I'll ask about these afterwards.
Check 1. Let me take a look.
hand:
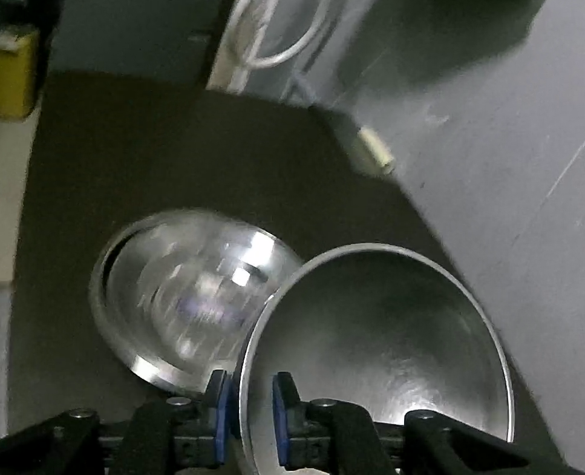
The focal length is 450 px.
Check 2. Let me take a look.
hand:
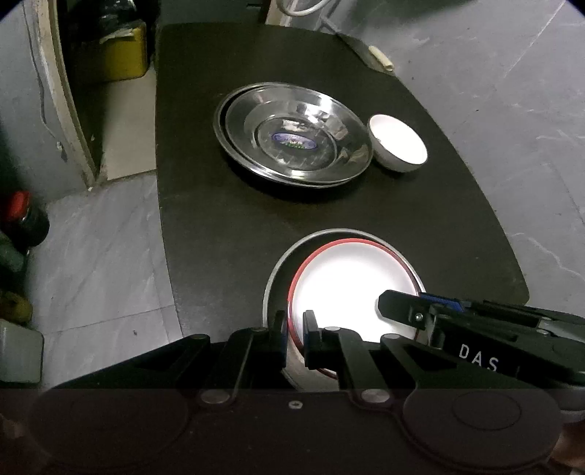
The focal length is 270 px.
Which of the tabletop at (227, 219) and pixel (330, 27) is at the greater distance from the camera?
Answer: pixel (330, 27)
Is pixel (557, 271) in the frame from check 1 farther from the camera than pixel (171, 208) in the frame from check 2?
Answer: yes
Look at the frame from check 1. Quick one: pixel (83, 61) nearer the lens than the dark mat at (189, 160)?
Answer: no
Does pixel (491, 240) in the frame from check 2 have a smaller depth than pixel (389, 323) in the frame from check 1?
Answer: no
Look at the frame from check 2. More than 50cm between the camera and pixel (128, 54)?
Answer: yes
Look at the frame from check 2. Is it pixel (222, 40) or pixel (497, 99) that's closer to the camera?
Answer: pixel (497, 99)
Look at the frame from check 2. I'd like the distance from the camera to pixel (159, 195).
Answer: ~22.5cm
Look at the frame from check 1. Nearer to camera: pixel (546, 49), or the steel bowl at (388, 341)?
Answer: the steel bowl at (388, 341)
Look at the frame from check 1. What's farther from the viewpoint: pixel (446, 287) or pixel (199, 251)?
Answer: pixel (199, 251)
